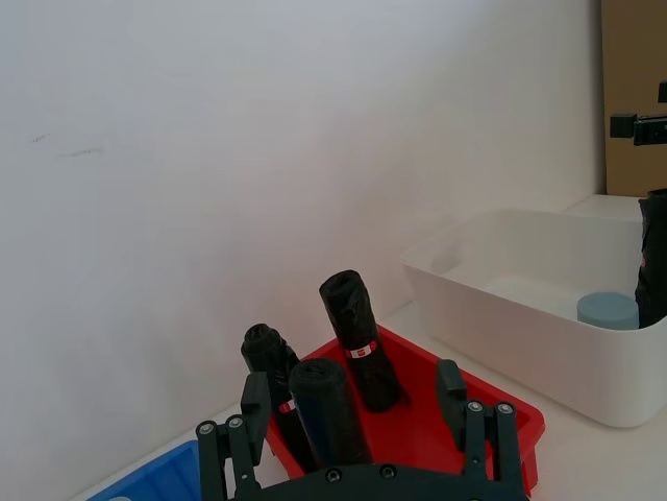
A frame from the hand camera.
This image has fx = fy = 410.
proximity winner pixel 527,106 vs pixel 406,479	pixel 406,479
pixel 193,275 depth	48.9 cm
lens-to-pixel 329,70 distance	52.5 cm
